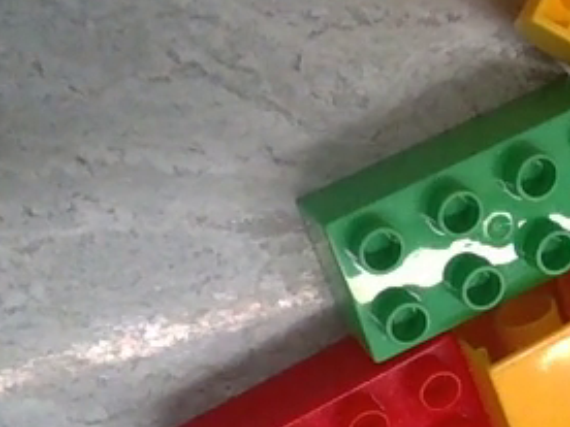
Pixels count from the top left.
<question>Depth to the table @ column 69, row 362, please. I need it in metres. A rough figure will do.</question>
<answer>0.16 metres, roughly.</answer>
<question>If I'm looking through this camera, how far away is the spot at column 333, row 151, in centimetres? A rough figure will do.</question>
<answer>Estimated at 16 centimetres.</answer>
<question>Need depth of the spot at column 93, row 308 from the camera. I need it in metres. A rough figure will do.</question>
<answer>Depth: 0.16 metres.</answer>
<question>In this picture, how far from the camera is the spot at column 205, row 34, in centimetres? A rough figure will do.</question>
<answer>About 15 centimetres.</answer>
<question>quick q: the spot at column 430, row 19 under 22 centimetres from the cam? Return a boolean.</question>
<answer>True</answer>
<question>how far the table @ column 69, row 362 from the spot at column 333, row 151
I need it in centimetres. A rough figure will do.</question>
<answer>Around 7 centimetres.</answer>
